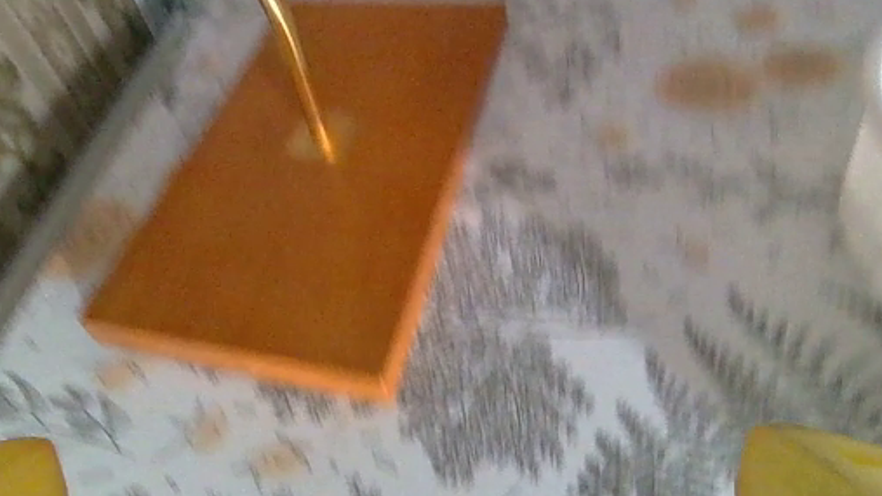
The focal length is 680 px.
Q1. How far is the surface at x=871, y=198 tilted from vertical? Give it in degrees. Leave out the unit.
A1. 9

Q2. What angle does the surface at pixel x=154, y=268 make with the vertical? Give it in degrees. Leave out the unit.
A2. 89

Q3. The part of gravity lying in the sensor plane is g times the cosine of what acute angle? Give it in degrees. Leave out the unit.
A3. 51

